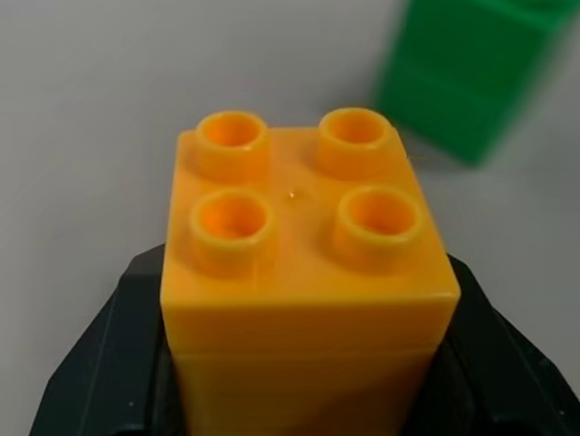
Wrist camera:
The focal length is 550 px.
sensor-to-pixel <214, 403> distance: 2.8 in.
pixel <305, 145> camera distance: 3.3 in.
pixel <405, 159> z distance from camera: 3.3 in.
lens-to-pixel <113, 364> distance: 2.3 in.
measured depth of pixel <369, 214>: 2.8 in.
